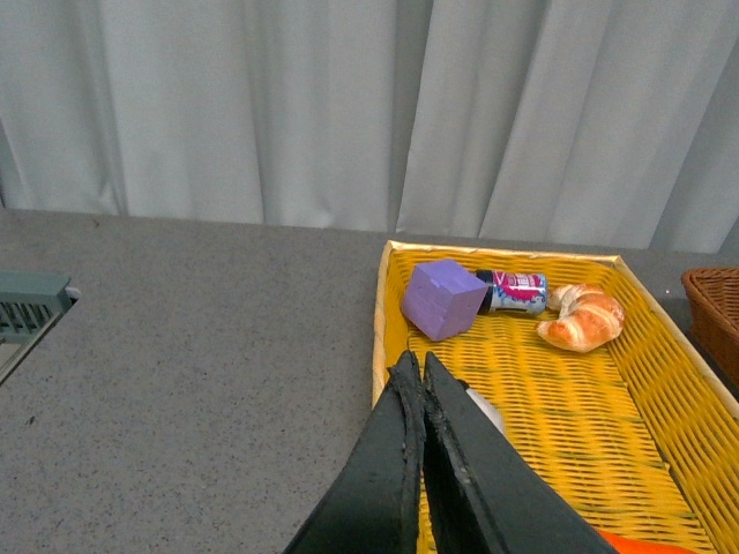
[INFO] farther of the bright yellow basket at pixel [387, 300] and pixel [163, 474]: the bright yellow basket at pixel [387, 300]
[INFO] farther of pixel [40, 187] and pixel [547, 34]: pixel [40, 187]
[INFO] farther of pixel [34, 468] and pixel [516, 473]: pixel [34, 468]
